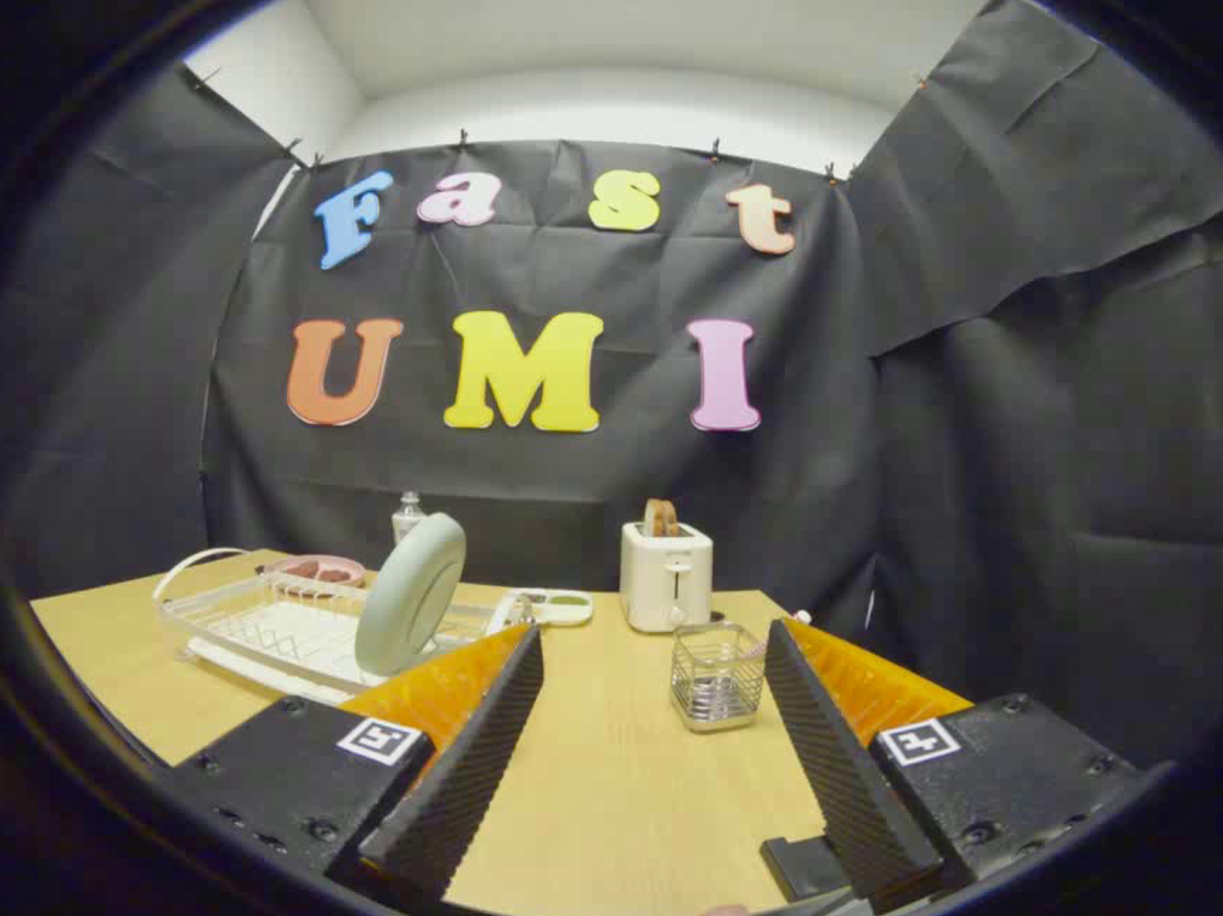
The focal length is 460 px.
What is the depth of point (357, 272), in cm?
87.5
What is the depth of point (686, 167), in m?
1.07
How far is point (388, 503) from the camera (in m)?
0.87
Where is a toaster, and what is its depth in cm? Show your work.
Position in the image: (665, 585)
Opposite edges: (621, 575), (712, 579)
Apparent size = sqrt((712 - 621)**2 + (579 - 575)**2) = 91 px
True size ~ 13.1 cm
Distance = focal length * true size / apparent size = 460 * 13.1 / 91 = 66.2 cm
